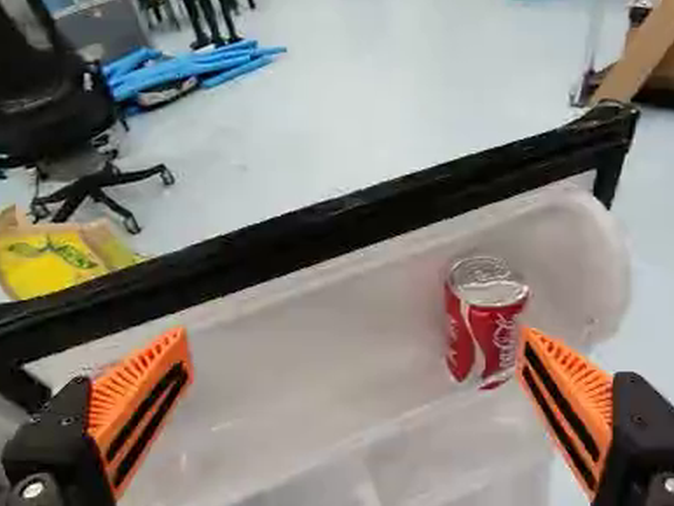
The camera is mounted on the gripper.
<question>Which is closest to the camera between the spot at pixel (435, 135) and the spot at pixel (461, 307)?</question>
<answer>spot at pixel (461, 307)</answer>
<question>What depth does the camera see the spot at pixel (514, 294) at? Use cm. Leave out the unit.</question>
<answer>27.4</answer>
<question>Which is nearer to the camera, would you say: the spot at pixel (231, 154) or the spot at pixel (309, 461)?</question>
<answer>spot at pixel (309, 461)</answer>
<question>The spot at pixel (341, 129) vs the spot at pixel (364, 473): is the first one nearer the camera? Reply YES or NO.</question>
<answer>NO</answer>
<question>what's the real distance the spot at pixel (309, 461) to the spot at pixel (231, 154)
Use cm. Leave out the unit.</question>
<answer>205.8</answer>
